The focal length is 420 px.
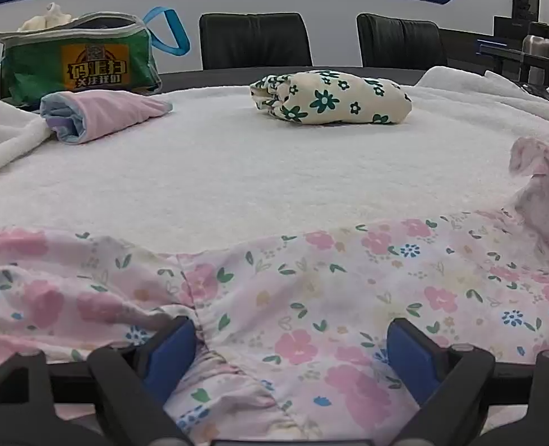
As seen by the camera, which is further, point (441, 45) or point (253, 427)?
point (441, 45)

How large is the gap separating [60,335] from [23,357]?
5.0 cm

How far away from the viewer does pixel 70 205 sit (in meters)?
0.28

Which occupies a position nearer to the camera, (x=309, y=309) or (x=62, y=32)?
(x=309, y=309)

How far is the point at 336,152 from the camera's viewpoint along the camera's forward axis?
387mm

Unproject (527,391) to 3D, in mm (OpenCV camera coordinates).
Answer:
(58, 39, 78)

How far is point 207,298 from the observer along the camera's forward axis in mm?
162

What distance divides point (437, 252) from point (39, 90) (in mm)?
692

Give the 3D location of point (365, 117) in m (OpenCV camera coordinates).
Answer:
(0.108, -0.126, 0.479)

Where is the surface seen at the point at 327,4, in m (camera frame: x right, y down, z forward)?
(0.355, -1.525, 2.608)

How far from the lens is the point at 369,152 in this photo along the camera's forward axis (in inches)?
15.30

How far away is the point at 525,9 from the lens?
310.7 centimetres

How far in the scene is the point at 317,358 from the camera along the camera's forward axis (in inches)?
5.36

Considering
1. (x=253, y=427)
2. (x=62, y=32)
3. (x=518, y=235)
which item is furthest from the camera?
(x=62, y=32)

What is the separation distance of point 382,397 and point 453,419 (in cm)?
6.1

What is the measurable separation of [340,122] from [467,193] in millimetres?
227

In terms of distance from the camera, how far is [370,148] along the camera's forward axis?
0.40 meters

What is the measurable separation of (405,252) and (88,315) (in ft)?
0.46

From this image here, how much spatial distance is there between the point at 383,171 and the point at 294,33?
5.120 ft

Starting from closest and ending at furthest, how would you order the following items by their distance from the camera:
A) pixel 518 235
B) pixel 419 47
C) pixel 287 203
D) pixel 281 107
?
pixel 518 235 < pixel 287 203 < pixel 281 107 < pixel 419 47

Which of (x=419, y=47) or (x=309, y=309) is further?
(x=419, y=47)

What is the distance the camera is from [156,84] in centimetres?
71.3

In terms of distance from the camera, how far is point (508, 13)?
122.51 inches
